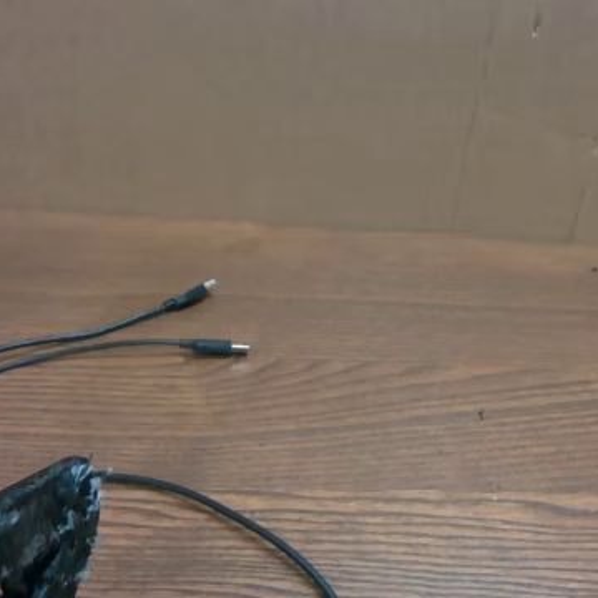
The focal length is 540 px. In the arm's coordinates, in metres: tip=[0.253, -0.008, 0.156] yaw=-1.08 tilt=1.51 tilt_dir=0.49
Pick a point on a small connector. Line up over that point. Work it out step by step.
Small connector: pixel (205, 346)
Where the gripper would land: below the image
Gap right in the image ≈ -0.104 m
Gap up in the image ≈ 0.263 m
Image right, in the arm's axes = (cos(yaw), sin(yaw)) = (cos(-1.08), sin(-1.08)) = (0.471, -0.882)
Image up, in the arm's axes = (-sin(yaw), cos(yaw)) = (0.882, 0.471)
Move = gap right × image right + gap up × image up = -0.104 × (0.471, -0.882) + 0.263 × (0.882, 0.471) = (0.183, 0.216) m
New position = tip + move = (0.253, -0.008) + (0.183, 0.216) = (0.436, 0.208) m
Length of the move = √(0.183² + 0.216²) = 0.283 m
Already lined up (within 0.02 m)? 0.283 ≥ 0.02, so no
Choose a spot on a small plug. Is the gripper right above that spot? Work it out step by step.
Small plug: pixel (193, 296)
Where the gripper would land: below the image
Gap right in the image ≈ -0.132 m
Gap up in the image ≈ 0.329 m
Image right, in the arm's axes = (cos(yaw), sin(yaw)) = (cos(-1.08), sin(-1.08)) = (0.471, -0.882)
Image up, in the arm's axes = (-sin(yaw), cos(yaw)) = (0.882, 0.471)
Move = gap right × image right + gap up × image up = -0.132 × (0.471, -0.882) + 0.329 × (0.882, 0.471) = (0.228, 0.271) m
New position = tip + move = (0.253, -0.008) + (0.228, 0.271) = (0.481, 0.263) m
Length of the move = √(0.228² + 0.271²) = 0.354 m
Lined up (within 0.02 m)? 0.354 ≥ 0.02, so no
